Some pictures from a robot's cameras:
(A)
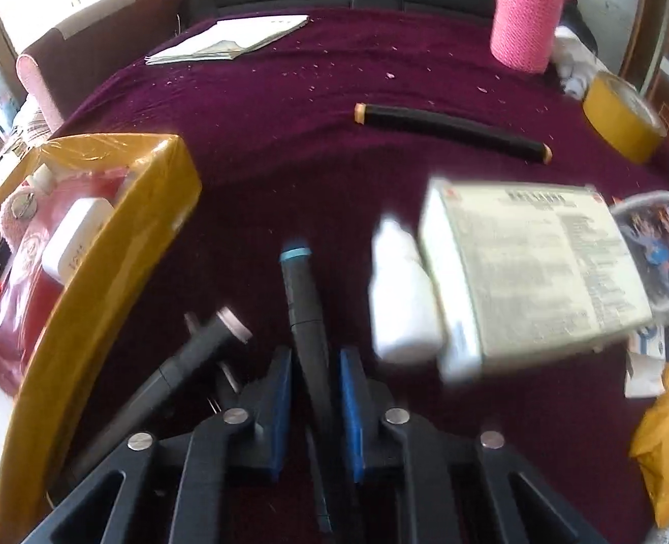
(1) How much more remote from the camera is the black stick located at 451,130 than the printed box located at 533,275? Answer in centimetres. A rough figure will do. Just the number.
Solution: 10
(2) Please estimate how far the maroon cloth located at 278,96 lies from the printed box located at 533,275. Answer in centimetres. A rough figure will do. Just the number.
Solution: 24
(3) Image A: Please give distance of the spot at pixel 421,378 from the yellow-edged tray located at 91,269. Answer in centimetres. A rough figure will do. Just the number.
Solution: 16
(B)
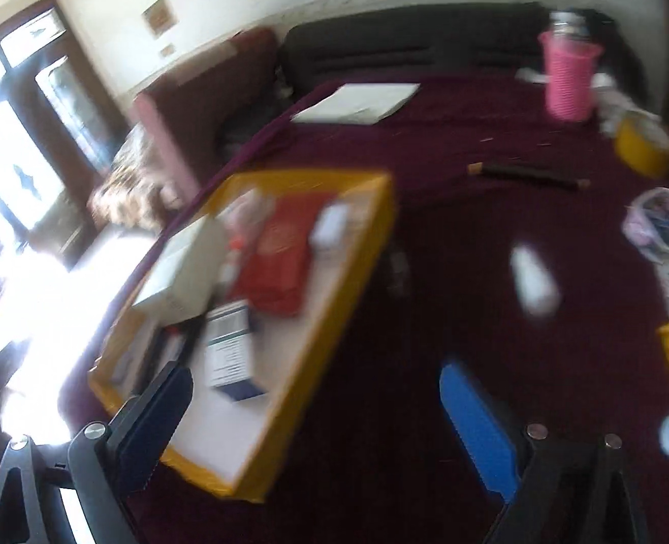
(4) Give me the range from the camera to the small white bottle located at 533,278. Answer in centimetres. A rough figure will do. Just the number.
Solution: 24
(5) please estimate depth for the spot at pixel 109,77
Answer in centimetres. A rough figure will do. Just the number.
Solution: 207
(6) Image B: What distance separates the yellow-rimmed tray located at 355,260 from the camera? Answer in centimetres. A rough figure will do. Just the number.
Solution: 26
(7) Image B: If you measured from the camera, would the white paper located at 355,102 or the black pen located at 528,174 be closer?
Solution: black pen
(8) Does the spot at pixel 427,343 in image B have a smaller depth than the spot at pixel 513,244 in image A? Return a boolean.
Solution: false
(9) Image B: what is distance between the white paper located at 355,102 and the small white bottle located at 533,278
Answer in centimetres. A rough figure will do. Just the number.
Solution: 47
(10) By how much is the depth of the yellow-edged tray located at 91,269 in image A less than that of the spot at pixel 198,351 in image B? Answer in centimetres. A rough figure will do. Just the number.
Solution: 17
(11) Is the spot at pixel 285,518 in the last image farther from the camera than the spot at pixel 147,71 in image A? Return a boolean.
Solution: false
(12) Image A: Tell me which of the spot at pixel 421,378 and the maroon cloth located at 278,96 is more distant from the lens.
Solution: maroon cloth located at 278,96
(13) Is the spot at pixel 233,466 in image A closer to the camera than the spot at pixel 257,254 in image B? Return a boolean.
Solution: true
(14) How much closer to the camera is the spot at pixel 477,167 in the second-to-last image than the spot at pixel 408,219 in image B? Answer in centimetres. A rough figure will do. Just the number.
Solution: 14
